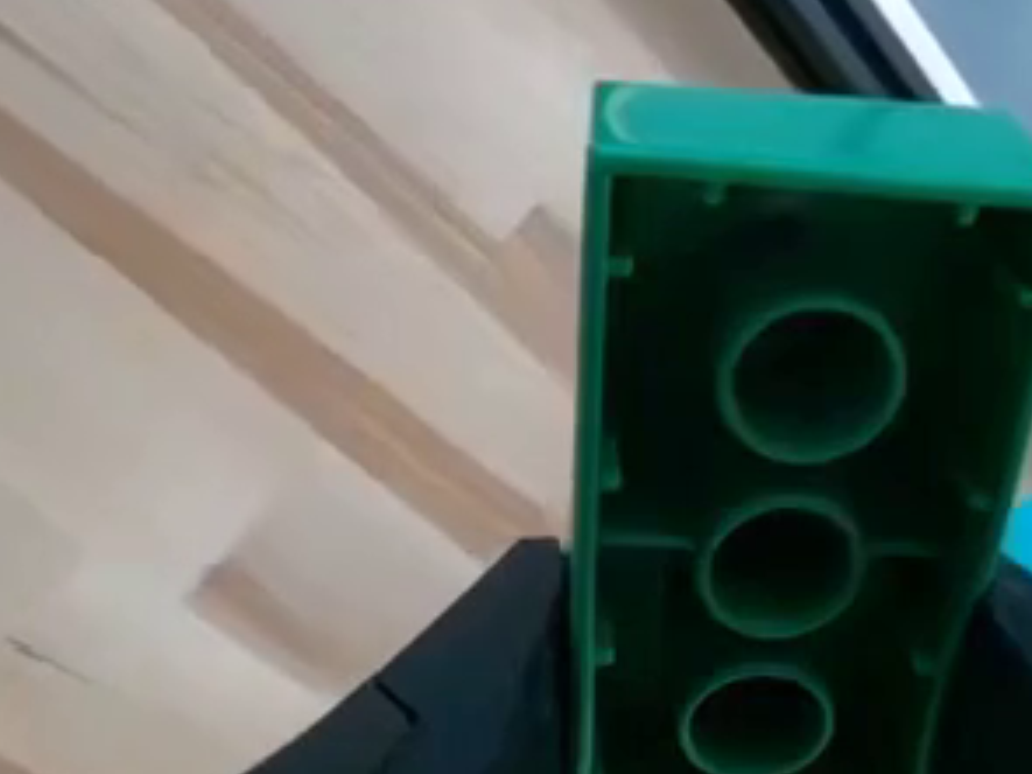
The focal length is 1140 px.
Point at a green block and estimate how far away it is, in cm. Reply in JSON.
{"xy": [830, 236], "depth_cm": 8.2}
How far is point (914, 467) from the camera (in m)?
0.09
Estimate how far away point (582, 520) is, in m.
0.09
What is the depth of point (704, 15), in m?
0.27
